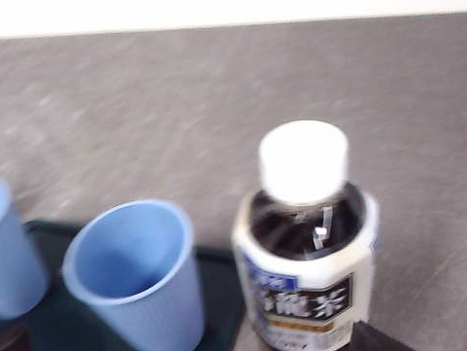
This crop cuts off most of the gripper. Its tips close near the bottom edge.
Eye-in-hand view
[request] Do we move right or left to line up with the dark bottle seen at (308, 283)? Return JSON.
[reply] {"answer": "right"}
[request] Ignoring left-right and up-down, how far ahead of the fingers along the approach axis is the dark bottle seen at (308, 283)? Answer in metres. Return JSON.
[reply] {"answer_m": 0.056}
